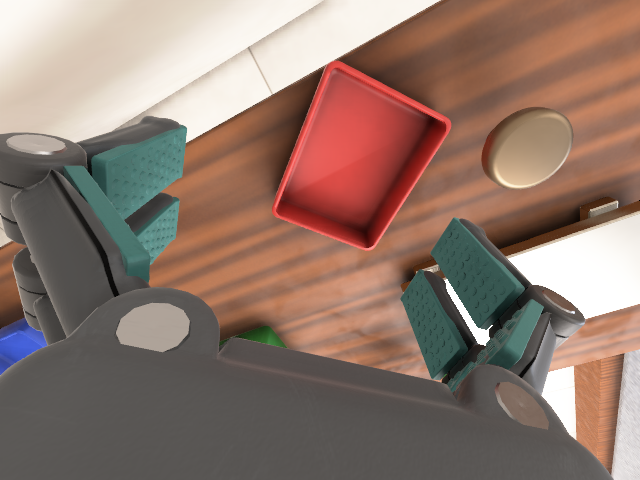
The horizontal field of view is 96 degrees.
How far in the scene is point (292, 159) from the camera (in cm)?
17.5

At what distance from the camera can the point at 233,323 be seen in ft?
0.938

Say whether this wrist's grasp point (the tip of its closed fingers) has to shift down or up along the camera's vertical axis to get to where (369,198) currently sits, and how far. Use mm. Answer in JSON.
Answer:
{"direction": "up", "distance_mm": 25}

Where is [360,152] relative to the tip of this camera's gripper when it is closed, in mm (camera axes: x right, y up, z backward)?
(31, 53, -67)

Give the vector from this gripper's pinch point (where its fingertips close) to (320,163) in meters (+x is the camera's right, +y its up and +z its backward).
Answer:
(0.004, 0.047, -0.071)

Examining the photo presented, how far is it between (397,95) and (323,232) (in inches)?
3.70

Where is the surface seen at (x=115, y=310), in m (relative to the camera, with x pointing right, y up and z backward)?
(-0.026, -0.009, -0.037)

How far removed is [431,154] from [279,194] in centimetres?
9.6

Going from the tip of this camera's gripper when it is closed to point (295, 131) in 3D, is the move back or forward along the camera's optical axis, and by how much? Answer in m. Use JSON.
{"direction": "forward", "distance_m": 0.062}

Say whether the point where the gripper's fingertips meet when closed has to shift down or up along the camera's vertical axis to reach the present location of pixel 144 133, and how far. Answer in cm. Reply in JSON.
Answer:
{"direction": "up", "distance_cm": 2.6}

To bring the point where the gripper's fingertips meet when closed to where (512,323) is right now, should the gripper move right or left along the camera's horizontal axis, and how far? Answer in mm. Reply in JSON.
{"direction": "right", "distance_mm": 51}

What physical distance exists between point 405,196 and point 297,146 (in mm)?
75

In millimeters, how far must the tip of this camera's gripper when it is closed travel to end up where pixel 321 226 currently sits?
77

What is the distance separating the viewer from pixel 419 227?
230mm

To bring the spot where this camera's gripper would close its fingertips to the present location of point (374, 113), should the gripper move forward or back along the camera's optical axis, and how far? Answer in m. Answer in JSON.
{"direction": "forward", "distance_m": 0.054}

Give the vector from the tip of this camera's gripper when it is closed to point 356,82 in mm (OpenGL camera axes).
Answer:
(25, 88, -45)

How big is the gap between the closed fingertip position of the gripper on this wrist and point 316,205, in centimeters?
8.9

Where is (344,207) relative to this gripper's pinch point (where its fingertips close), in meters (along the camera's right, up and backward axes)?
(0.022, 0.018, -0.088)

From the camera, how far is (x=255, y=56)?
846 mm

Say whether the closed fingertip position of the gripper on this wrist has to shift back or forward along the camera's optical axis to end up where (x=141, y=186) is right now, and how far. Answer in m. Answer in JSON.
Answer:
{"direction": "back", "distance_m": 0.043}
